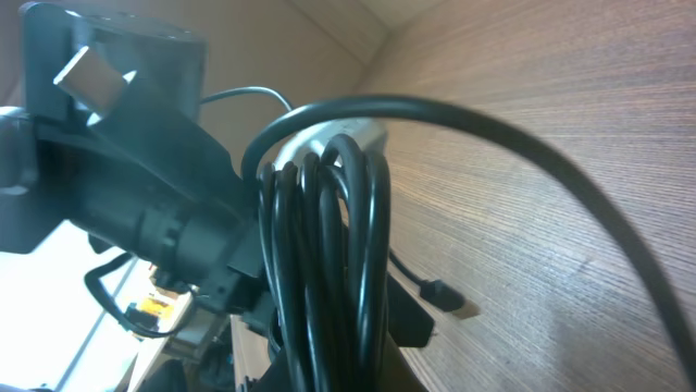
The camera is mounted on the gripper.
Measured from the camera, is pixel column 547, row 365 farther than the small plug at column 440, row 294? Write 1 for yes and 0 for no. 0
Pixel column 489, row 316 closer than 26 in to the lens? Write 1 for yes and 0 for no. 1
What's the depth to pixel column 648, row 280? 20.1 cm
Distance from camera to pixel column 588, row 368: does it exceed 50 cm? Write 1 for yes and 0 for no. 0
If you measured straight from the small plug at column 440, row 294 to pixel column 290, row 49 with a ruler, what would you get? 73.0 cm
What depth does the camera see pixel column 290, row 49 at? 84.8 cm
